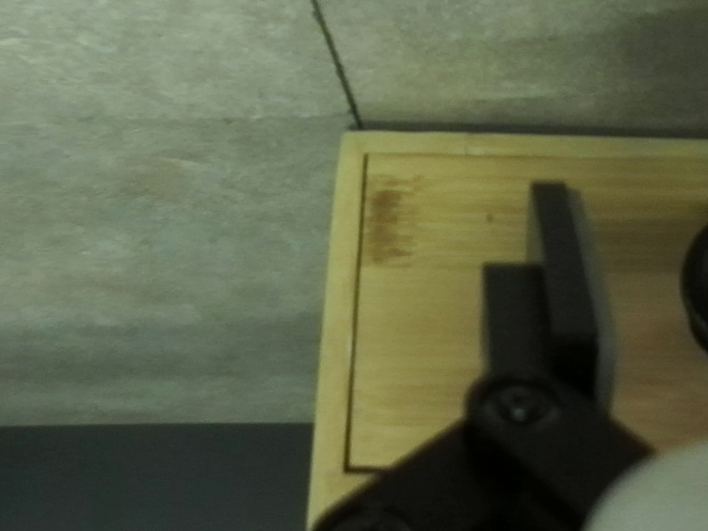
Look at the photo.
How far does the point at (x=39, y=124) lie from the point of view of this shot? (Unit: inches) It's roughly 9.6 inches from the lens.
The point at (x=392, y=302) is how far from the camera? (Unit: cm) I'd say 21.3 centimeters.
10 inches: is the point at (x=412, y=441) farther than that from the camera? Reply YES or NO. NO
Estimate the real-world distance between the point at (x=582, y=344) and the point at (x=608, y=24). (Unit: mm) Around 102 millimeters.
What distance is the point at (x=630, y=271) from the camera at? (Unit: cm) 21.0 centimeters, roughly.
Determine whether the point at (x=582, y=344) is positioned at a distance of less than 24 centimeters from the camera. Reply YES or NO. YES
